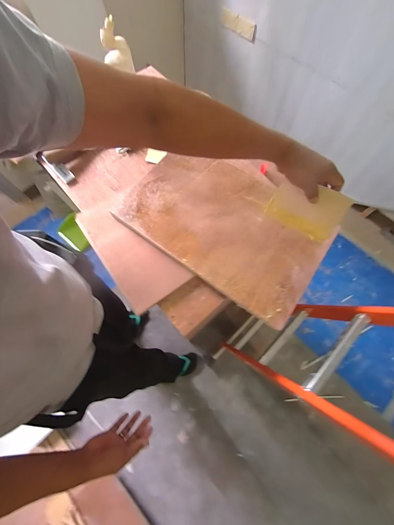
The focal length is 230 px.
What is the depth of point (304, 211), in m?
0.491
